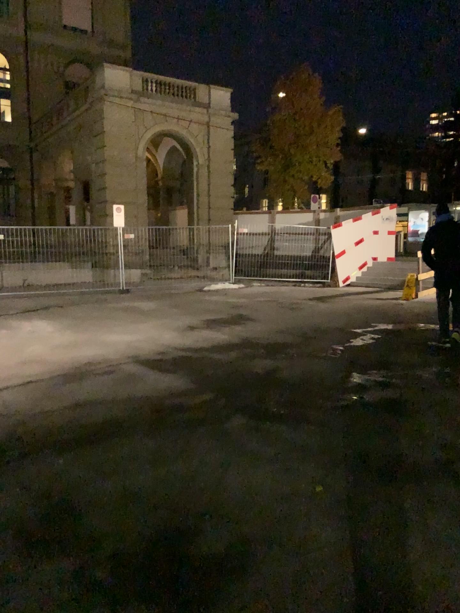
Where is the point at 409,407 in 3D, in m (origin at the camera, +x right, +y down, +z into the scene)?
(1.47, 0.87, 4.15)

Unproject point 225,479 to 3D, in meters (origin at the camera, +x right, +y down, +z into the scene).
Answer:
(-0.02, 1.06, 3.02)

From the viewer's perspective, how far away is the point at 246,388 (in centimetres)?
481

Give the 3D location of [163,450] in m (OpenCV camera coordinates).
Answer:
(-0.45, 1.02, 3.47)

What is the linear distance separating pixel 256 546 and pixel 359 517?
58cm

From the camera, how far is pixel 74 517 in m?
2.64

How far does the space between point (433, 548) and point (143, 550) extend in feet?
4.33

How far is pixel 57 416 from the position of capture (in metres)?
4.18

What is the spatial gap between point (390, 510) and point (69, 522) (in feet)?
5.41

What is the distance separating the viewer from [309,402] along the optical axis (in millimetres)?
4379

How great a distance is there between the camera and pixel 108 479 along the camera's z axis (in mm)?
3062

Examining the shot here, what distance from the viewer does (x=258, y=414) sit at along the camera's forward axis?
4.13 metres

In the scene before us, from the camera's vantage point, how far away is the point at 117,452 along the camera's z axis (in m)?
3.45

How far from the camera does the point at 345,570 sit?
2.19m

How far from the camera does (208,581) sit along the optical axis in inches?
84.6
